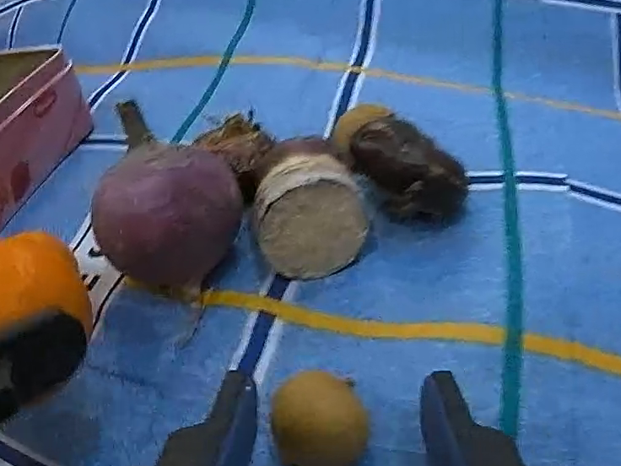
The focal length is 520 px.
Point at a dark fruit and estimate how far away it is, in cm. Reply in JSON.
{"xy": [410, 169], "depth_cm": 16.7}
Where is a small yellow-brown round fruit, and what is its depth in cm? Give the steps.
Position in the image: (319, 422)
Edge pixels: (270, 428), (368, 421)
Apparent size = √((368 - 270)² + (428 - 421)²) = 98 px
Real size ≈ 2.4 cm
Depth = focal length × real size / apparent size = 520 × 2.4 / 98 = 12.7 cm
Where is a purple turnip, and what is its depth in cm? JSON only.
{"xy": [165, 211], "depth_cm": 14.9}
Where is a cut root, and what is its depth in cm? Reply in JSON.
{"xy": [310, 217], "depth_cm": 16.1}
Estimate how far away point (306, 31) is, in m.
0.291
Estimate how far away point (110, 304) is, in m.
0.169
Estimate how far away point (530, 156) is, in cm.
20.8
